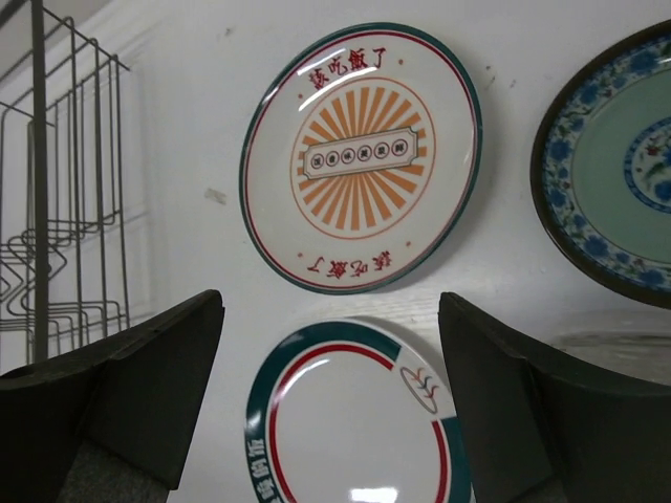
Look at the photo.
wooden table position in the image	no wooden table in this image
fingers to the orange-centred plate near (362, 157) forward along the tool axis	0.173 meters
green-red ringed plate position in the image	(351, 420)
